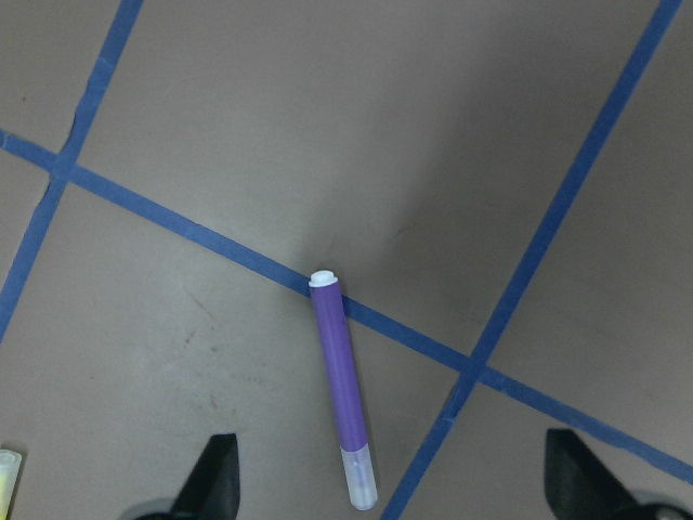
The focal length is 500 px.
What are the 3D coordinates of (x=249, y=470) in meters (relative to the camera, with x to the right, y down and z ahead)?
(-0.057, 0.119, 0.287)

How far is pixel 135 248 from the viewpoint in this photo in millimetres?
266

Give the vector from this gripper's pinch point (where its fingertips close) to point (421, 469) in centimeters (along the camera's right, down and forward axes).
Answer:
(2.9, 6.2, 12.8)

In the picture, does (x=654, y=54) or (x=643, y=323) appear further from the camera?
(x=643, y=323)

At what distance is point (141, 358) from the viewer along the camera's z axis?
275 millimetres

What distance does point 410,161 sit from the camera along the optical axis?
261 mm

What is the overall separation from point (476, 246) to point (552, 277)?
4.5cm

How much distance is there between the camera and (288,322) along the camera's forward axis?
0.898ft

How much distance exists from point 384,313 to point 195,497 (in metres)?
0.17

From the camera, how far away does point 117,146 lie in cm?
25.7

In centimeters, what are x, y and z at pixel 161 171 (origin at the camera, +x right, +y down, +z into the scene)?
(-9.7, -4.7, 25.9)

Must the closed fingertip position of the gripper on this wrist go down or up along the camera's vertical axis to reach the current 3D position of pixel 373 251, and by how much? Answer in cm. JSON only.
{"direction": "up", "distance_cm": 6.3}

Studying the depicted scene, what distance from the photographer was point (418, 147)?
260mm

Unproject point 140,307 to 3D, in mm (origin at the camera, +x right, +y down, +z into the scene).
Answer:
(-113, 24, 271)

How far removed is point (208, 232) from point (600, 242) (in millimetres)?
209

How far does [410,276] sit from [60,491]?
235 mm

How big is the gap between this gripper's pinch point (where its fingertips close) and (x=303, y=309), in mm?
122

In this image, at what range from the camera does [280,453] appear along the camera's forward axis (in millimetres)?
286

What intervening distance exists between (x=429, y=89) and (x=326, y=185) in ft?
0.23

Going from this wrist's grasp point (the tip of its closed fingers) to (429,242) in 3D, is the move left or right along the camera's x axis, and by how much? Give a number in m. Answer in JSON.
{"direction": "right", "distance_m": 0.030}

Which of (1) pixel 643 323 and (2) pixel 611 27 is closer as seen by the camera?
(2) pixel 611 27

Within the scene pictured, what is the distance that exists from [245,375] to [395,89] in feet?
0.56

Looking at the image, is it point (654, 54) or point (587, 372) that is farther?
point (587, 372)

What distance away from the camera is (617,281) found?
273 millimetres

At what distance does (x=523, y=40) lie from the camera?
0.827ft
